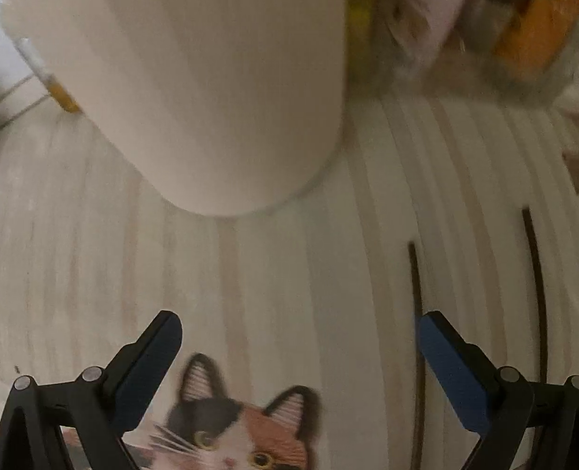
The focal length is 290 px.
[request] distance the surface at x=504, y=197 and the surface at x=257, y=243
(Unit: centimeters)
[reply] 18.9 cm.
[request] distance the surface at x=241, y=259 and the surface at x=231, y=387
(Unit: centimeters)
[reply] 8.1 cm.
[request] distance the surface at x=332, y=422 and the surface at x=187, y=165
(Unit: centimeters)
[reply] 16.6 cm.
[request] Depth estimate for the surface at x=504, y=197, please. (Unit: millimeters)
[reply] 176 mm.
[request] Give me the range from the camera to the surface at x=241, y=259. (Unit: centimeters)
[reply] 17.7 cm.
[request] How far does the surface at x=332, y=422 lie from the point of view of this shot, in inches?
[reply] 5.8 in.
